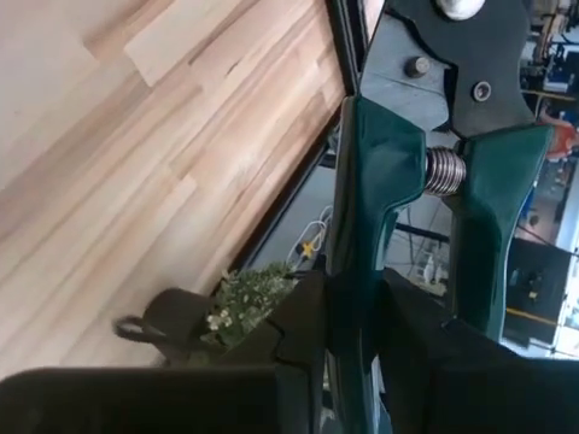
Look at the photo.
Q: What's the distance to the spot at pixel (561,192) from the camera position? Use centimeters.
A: 391.9
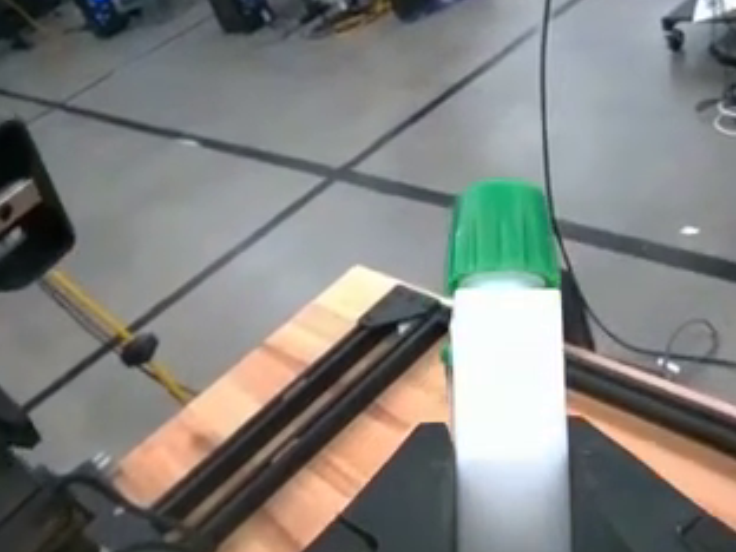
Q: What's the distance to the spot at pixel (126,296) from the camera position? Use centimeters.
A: 304.3
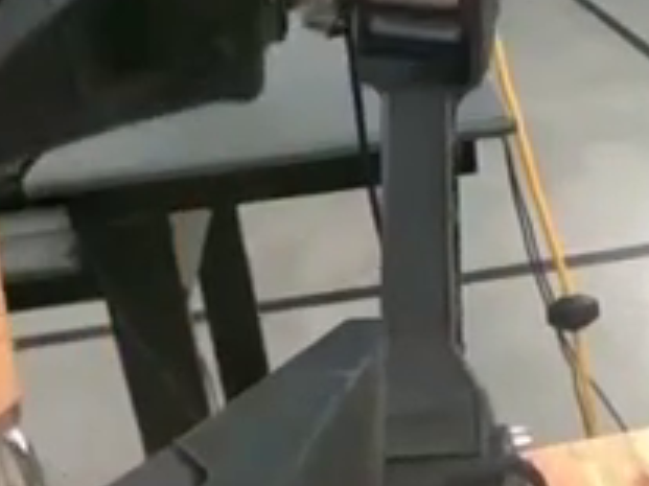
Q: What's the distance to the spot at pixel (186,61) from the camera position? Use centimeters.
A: 22.8
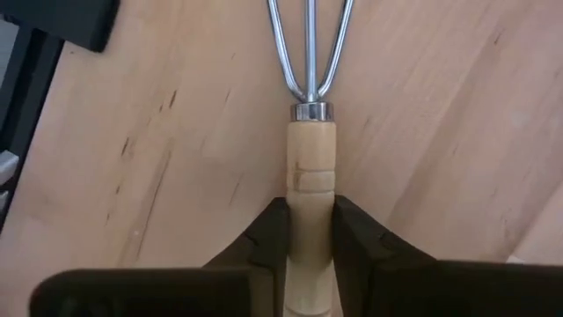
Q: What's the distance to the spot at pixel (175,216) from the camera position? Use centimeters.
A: 11.9
